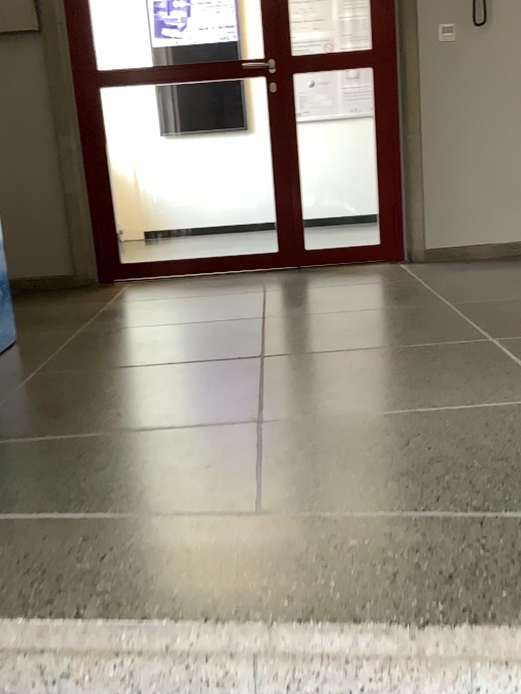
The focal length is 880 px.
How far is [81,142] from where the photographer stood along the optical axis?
15.1 ft

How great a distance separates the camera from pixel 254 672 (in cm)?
129

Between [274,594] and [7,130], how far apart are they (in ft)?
12.6

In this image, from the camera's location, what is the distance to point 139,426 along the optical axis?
2139 mm

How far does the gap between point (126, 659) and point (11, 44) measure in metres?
3.87

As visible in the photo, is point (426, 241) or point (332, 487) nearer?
point (332, 487)

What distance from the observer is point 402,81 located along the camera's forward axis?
4484 mm

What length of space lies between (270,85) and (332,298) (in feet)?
4.59

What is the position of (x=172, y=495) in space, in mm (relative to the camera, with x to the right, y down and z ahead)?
(-170, 286, 1686)

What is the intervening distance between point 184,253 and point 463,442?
3.24 meters

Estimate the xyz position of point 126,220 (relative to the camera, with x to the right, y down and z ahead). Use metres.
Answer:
(-0.74, -0.70, 4.89)

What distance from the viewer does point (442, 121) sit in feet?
15.0

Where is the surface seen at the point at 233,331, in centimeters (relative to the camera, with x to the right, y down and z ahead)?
(-10, -6, 321)

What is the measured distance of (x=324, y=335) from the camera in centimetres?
301

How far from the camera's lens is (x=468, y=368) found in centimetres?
244

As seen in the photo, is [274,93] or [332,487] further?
[274,93]

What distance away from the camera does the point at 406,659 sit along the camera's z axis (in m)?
1.24

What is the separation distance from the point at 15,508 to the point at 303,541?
60 cm

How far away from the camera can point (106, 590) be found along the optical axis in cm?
133

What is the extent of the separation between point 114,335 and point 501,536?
7.11 ft
